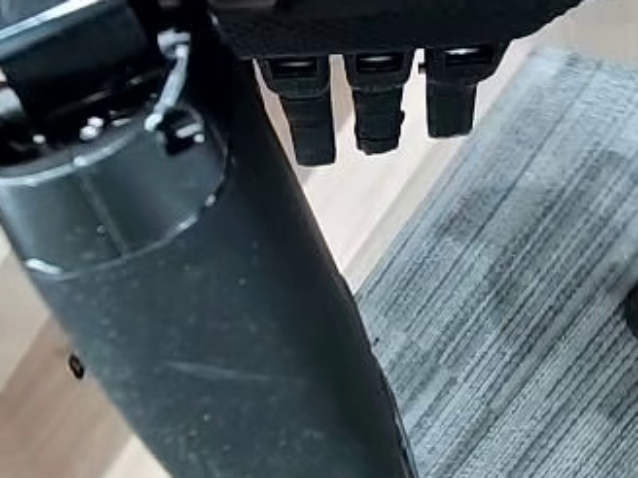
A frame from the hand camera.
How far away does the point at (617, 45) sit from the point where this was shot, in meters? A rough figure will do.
0.55 m.
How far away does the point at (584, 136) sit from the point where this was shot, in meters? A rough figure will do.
0.62 m.
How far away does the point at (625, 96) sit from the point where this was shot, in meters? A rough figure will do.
0.61 m.
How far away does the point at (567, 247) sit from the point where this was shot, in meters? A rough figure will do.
0.62 m.
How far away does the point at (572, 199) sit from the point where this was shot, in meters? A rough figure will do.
0.62 m.
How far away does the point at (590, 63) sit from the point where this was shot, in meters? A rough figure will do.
0.63 m.
